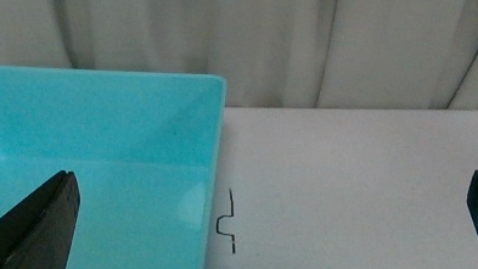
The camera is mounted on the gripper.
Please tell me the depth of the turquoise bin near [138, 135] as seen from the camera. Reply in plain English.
464mm or so.
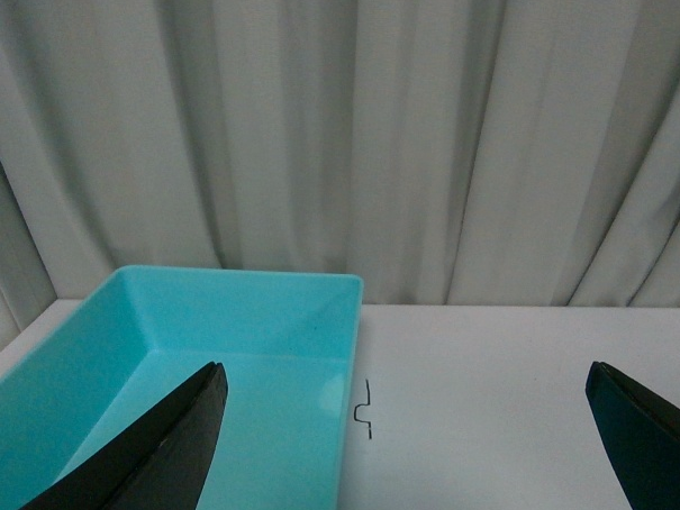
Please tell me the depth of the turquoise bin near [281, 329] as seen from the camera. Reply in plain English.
465mm or so.
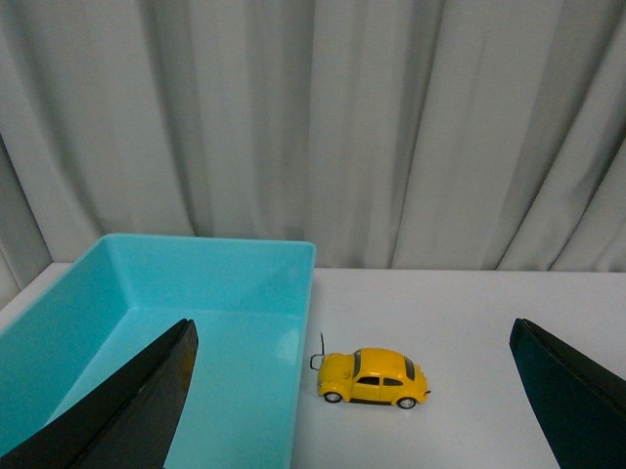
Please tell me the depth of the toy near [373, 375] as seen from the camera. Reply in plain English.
355mm or so.
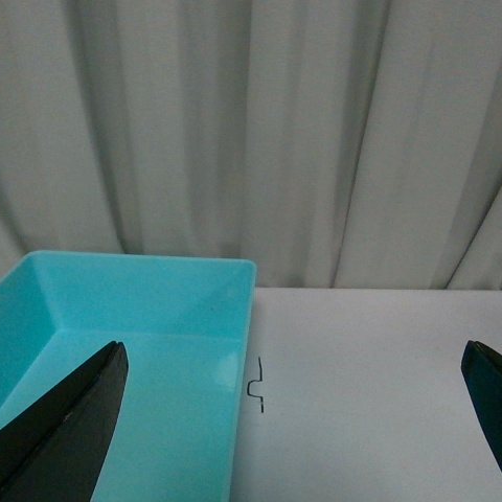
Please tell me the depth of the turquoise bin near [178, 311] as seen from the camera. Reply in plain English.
465mm or so.
